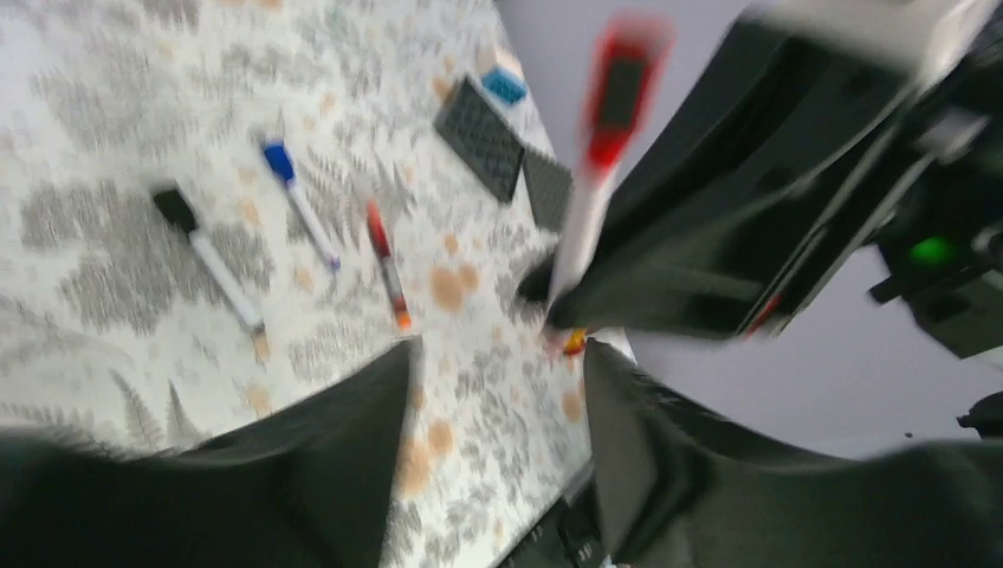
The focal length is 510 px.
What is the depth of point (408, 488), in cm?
37.9
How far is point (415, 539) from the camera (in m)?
0.369
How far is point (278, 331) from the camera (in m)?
0.338
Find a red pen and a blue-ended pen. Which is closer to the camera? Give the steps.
Red pen: at (377, 233), depth ≈ 43.4 cm
Blue-ended pen: at (273, 148), depth ≈ 37.2 cm
Compare the depths: 37.2 < 43.4
Closer: blue-ended pen
